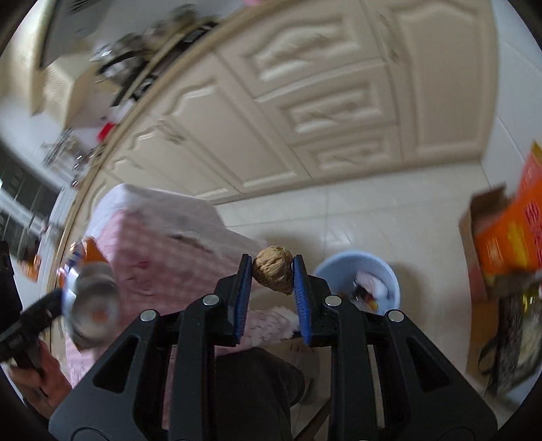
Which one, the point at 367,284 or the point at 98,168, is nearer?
the point at 367,284

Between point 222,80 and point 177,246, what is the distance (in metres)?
0.50

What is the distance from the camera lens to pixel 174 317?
0.07 metres

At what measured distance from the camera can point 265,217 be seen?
108.2cm

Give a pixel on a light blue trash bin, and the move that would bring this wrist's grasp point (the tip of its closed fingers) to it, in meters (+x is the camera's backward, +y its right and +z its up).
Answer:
[358, 271], offset (-0.482, 0.275, -0.162)

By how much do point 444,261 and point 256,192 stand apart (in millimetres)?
940

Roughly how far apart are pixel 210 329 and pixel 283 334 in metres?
0.37

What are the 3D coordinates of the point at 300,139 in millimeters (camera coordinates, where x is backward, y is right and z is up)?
(-720, 100, 250)

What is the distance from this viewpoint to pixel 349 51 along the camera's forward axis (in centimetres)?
39.0

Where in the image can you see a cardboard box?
[479,274]

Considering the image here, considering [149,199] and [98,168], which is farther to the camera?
[98,168]

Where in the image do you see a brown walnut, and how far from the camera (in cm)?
[273, 269], 11.8 cm

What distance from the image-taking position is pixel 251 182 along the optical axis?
1.03 metres

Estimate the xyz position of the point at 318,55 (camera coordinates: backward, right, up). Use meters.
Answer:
(-0.422, 0.118, 0.396)

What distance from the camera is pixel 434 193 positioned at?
667mm

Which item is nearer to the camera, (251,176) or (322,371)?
(322,371)

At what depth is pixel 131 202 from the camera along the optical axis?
0.947ft

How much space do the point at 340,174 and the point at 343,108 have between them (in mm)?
343

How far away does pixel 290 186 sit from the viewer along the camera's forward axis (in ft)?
3.31

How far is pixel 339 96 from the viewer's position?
527 mm
